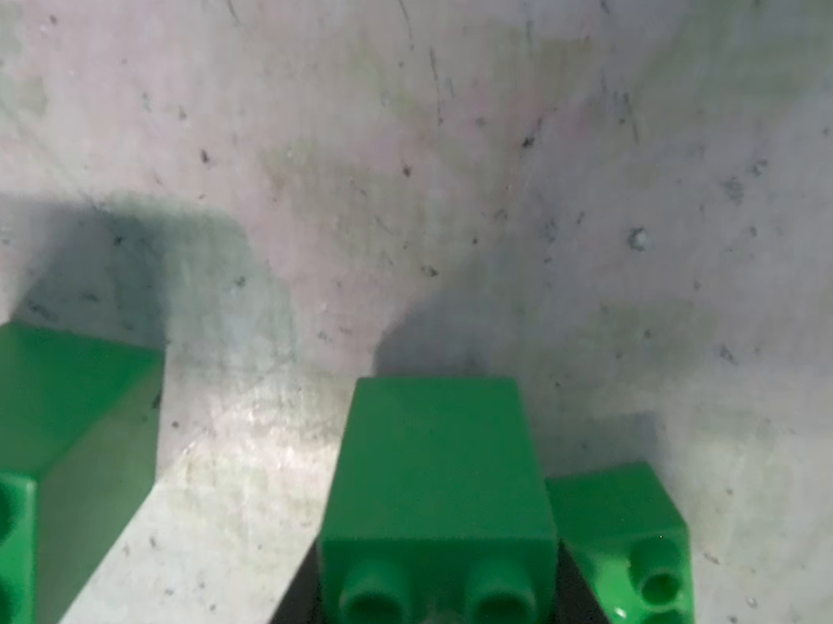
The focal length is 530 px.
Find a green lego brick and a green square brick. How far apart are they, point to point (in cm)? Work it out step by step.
Green lego brick: at (623, 531), depth ~ 10.0 cm
Green square brick: at (441, 538), depth ~ 6.7 cm
Offset across the image ~ 3.9 cm
Depth offset = 10.0 - 6.7 = 3.3 cm
Total distance = sqrt(offset across the image**2 + depth offset**2) = sqrt(3.9**2 + 3.3**2) = 5.1 cm
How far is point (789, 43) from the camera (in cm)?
9.5
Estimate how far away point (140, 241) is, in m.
0.104
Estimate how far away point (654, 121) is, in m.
0.099
